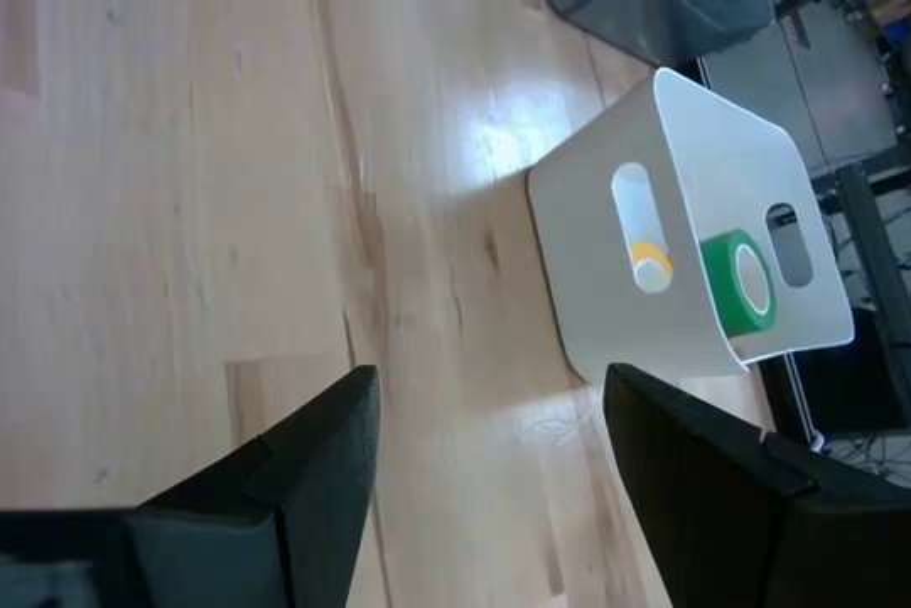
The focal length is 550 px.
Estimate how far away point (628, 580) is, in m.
0.265
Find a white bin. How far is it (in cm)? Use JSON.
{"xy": [699, 162], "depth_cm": 36.1}
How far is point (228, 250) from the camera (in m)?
0.179
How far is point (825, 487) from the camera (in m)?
0.060
